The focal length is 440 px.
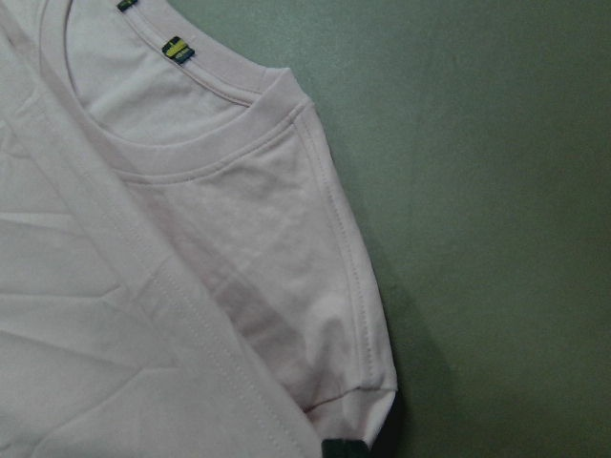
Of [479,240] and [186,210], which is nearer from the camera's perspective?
[479,240]

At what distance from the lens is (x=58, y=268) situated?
218 mm

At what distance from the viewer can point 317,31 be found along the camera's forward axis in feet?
0.73

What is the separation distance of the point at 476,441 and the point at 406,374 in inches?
1.36

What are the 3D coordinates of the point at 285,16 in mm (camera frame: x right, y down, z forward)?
(-11, -109, 229)

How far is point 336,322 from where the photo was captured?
0.607 ft

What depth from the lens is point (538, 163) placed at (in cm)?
18.6

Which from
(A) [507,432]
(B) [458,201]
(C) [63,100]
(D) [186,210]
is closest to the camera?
(A) [507,432]

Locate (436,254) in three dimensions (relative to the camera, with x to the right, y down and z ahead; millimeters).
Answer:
(55, 11, 186)

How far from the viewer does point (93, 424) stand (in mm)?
195

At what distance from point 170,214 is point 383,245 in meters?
0.10

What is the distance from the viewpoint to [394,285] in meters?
0.19

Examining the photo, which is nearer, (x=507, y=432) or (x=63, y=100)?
(x=507, y=432)

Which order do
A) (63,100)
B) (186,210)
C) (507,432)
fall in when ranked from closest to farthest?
(507,432) < (186,210) < (63,100)

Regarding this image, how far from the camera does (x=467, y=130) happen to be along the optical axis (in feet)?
0.64

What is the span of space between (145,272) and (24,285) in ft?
0.23

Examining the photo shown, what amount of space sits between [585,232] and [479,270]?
0.144ft

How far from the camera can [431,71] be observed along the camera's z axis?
206 millimetres

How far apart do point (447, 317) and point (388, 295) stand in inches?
0.98

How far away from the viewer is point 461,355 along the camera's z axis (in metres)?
0.17

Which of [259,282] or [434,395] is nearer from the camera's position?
[434,395]

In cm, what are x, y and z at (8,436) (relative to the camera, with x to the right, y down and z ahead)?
(-13.7, 9.6, 20.1)
